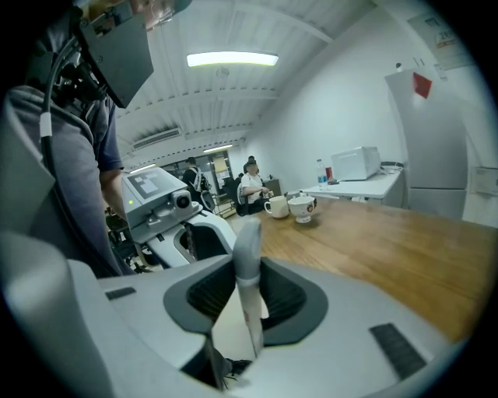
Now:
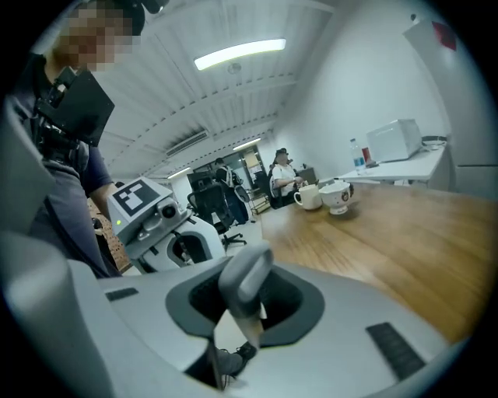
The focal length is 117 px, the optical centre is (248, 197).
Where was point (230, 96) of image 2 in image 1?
[211, 98]
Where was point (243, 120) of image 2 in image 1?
[219, 125]
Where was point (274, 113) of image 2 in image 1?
[249, 123]
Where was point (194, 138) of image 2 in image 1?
[165, 134]
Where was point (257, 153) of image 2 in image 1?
[227, 159]
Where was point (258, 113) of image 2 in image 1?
[234, 120]
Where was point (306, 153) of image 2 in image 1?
[273, 165]
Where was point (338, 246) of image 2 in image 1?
[307, 249]
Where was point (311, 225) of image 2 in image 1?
[280, 231]
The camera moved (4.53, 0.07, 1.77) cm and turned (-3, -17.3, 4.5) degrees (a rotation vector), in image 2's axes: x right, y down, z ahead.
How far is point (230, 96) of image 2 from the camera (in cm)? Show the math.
In image 1: (211, 98)
Lens distortion: too large to triangulate
Estimated depth ≈ 193.6 cm
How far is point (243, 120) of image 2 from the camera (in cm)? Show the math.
In image 1: (219, 125)
Lens distortion: too large to triangulate
Estimated depth ≈ 350.5 cm
